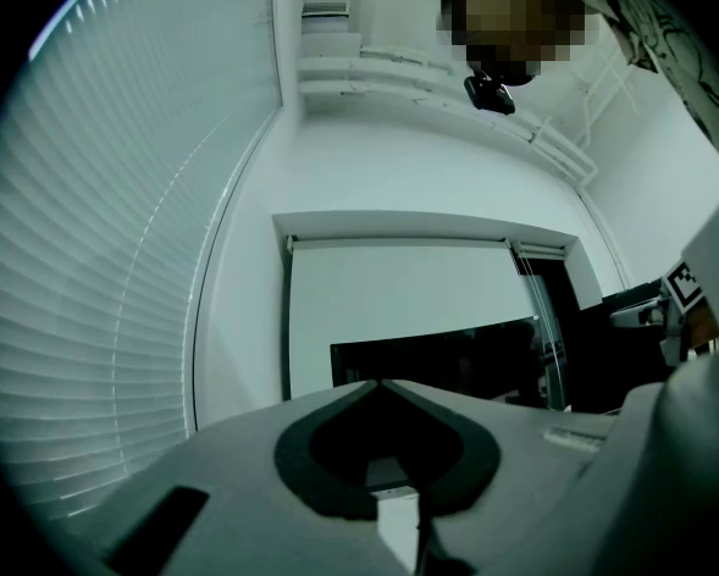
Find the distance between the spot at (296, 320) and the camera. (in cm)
About 71.5 centimeters from the camera.
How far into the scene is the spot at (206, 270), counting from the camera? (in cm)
35.5 centimeters, roughly.
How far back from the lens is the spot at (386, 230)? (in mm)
863 millimeters from the camera.
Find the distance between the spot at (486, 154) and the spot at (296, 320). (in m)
Close to 1.839 meters.
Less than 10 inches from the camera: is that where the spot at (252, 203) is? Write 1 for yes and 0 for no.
0
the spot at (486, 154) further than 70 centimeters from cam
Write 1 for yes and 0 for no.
1
